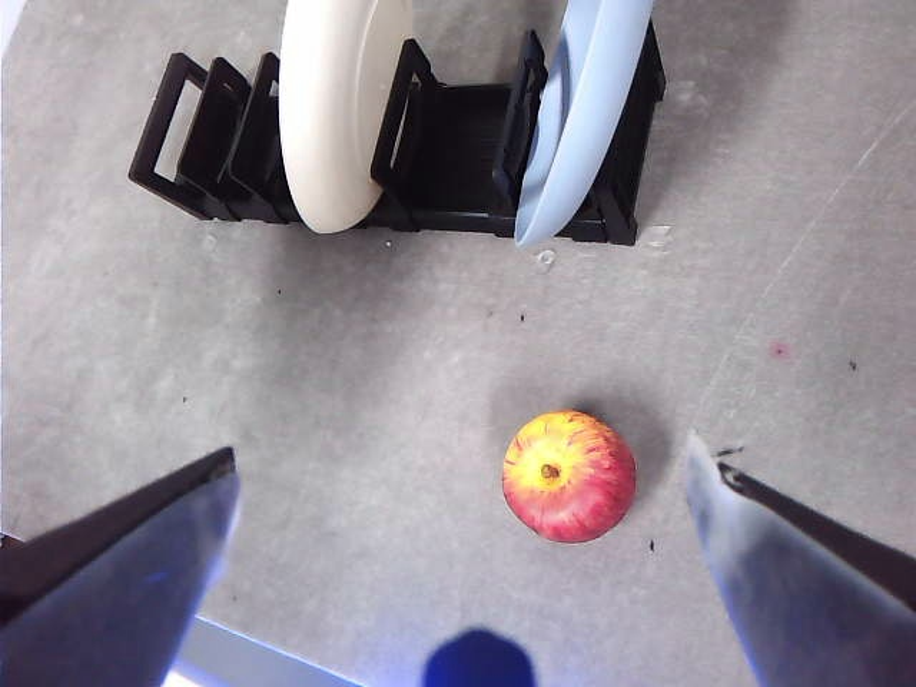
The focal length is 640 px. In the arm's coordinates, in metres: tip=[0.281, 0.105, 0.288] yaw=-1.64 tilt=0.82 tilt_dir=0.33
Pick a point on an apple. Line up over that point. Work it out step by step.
Apple: at (567, 465)
Going straight down, the gripper lands at: (646, 547)
Gap right in the image ≈ -0.030 m
Gap up in the image ≈ 0.038 m
Image right, in the arm's axes = (cos(yaw), sin(yaw)) = (cos(-1.64), sin(-1.64)) = (-0.069, -0.998)
Image up, in the arm's axes = (-sin(yaw), cos(yaw)) = (0.998, -0.069)
Move = gap right × image right + gap up × image up = -0.030 × (-0.069, -0.998) + 0.038 × (0.998, -0.069) = (0.040, 0.027) m
New position = tip + move = (0.281, 0.105) + (0.040, 0.027) = (0.321, 0.132) m
Length of the move = √(0.040² + 0.027²) = 0.048 m
Already lined up (within 0.02 m)? 0.048 ≥ 0.02, so no
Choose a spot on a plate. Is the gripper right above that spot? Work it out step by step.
Plate: at (341, 43)
Going straight down, the gripper lands at: (646, 547)
Gap right in the image ≈ -0.110 m
Gap up in the image ≈ 0.240 m
Image right, in the arm's axes = (cos(yaw), sin(yaw)) = (cos(-1.64), sin(-1.64)) = (-0.069, -0.998)
Image up, in the arm's axes = (-sin(yaw), cos(yaw)) = (0.998, -0.069)
Move = gap right × image right + gap up × image up = -0.110 × (-0.069, -0.998) + 0.240 × (0.998, -0.069) = (0.247, 0.093) m
New position = tip + move = (0.281, 0.105) + (0.247, 0.093) = (0.528, 0.198) m
Length of the move = √(0.247² + 0.093²) = 0.264 m
Lined up (within 0.02 m)? 0.264 ≥ 0.02, so no
